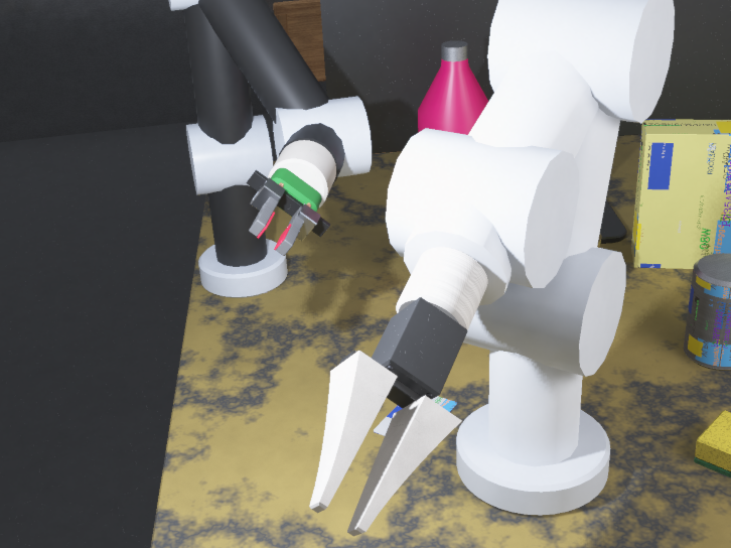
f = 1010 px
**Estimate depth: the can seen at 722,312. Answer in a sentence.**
From where the picture was taken, the can seen at 722,312 is about 106.2 cm away.

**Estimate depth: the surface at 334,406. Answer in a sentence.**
From where the picture was taken, the surface at 334,406 is about 68.7 cm away.

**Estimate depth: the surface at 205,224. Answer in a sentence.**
From where the picture was taken, the surface at 205,224 is about 149.5 cm away.

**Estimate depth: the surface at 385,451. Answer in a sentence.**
From where the picture was taken, the surface at 385,451 is about 68.9 cm away.

